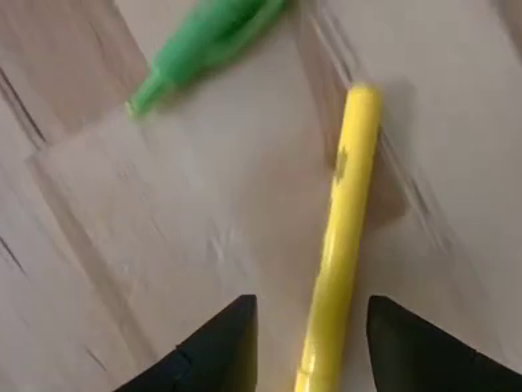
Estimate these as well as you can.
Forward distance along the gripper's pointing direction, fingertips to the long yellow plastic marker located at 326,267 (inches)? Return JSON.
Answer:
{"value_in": 0.3}
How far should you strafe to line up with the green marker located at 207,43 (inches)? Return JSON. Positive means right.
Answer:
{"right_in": -1.1}
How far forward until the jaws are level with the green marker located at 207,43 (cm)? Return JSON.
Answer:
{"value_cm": 2.5}
